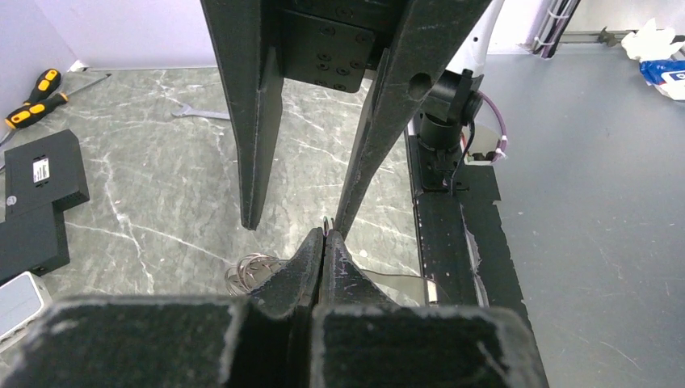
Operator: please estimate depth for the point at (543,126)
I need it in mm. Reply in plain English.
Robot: In this image, the depth of the point at (543,126) is roughly 590 millimeters.
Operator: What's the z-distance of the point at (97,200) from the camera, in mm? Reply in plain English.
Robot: The point at (97,200) lies at roughly 535 millimeters from the camera.
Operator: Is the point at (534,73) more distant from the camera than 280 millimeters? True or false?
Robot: True.
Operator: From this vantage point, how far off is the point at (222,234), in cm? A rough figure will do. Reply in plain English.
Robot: Measured from the camera, the point at (222,234) is 49 centimeters away.
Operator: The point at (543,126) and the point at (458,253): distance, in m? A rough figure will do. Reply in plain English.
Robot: Taking depth into account, the point at (543,126) and the point at (458,253) are 0.30 meters apart.
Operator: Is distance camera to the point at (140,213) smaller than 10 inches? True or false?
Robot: False.
